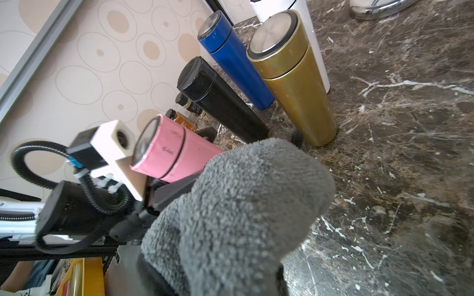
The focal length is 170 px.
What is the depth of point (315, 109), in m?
0.237
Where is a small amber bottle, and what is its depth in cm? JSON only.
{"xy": [185, 119], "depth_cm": 57.9}
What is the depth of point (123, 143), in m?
0.175
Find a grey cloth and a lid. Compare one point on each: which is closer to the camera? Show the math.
Grey cloth: pixel (218, 241), depth: about 5.9 cm
Lid: pixel (148, 133), depth: about 17.5 cm
Comparison: 5.9 < 17.5
Closer: grey cloth
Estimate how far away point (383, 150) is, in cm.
25.9
